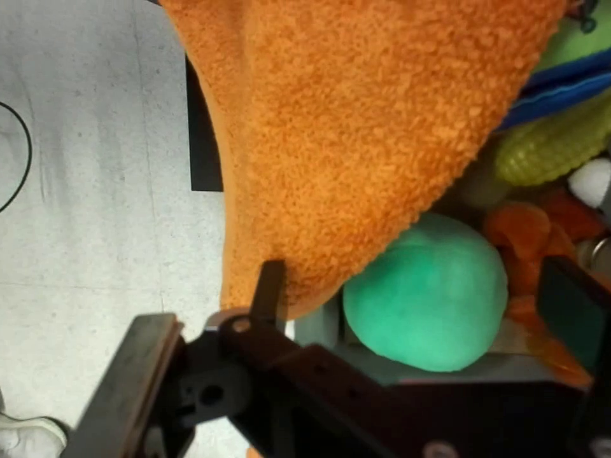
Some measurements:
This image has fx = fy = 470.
Of the orange cloth at (365, 127) and the yellow corn at (607, 120), the one in front from the camera's view is the orange cloth.
In camera coordinates, the green plush toy at (427, 292) has a depth of 171 millimeters.
Between the yellow corn at (607, 120) and pixel (524, 174), the distance is 36 millimeters.
The distance between the lens and pixel (65, 249) is 917 millimeters.
The camera sees pixel (229, 439) at a depth of 906 millimeters.
The camera sees pixel (273, 357) at a depth of 97 millimeters.
Of pixel (366, 257) and pixel (150, 93), the one in front from the camera's view is pixel (366, 257).
